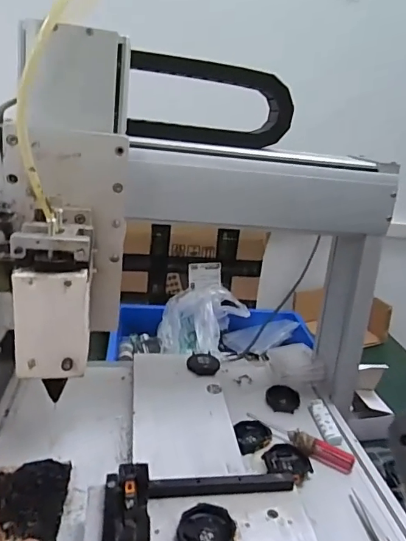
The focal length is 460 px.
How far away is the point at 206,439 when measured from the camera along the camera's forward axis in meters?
0.549

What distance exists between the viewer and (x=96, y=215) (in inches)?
17.43

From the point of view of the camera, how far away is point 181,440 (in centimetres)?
54.5

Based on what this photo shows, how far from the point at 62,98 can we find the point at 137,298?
0.678 m

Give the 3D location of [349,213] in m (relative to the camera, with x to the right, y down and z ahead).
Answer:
(0.202, -0.078, 0.624)

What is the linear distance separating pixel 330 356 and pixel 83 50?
1.692ft

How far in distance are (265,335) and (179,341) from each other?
208mm

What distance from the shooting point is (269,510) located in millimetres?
443

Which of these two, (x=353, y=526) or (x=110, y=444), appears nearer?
(x=353, y=526)

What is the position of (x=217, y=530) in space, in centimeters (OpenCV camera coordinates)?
(1.3, 22.0, 41.1)

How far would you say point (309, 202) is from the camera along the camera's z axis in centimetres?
67.6

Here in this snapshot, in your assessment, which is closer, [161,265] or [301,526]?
[301,526]

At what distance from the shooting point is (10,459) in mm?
519

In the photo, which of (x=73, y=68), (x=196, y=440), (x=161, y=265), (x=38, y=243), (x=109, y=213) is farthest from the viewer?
(x=161, y=265)

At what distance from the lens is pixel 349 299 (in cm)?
64.4

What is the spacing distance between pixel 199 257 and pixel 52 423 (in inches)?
20.90

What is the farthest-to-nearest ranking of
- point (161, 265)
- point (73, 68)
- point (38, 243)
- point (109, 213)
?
point (161, 265)
point (109, 213)
point (73, 68)
point (38, 243)

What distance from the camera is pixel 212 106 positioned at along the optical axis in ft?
2.598

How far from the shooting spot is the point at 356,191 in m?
0.605

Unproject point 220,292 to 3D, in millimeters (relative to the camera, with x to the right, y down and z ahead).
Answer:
(40, 47, 1037)

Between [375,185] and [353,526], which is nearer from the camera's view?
[353,526]

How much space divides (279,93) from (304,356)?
403 mm

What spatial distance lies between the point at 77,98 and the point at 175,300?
651mm
